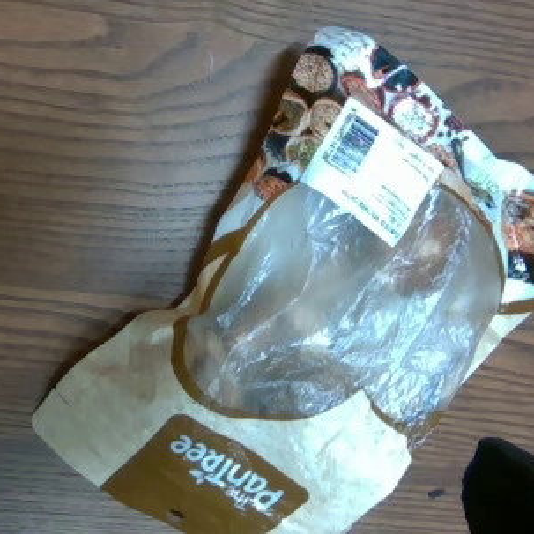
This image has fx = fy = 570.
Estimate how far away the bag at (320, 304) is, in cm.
24.1
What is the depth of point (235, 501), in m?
0.23
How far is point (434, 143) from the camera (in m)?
0.23
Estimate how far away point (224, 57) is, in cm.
25.8
